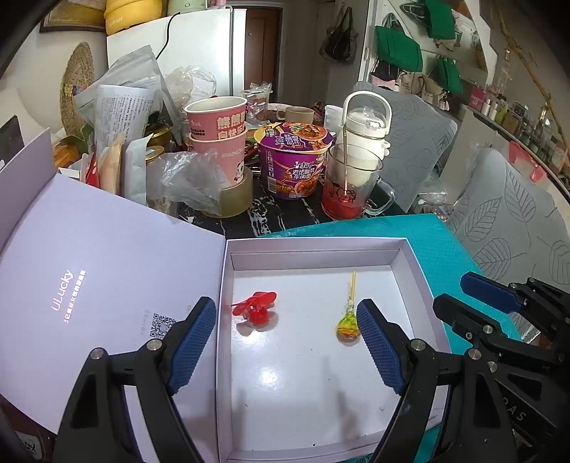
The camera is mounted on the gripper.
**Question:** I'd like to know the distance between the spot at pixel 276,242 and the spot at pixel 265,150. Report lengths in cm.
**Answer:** 16.9 cm

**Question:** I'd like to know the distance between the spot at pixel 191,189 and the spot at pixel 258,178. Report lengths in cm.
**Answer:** 21.4 cm

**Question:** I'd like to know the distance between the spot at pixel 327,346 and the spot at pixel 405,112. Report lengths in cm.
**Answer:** 72.3 cm

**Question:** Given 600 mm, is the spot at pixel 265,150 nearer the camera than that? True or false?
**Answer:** true

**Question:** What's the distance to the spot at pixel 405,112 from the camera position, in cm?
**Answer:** 54.4 cm

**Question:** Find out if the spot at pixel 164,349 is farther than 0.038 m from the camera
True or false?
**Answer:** true

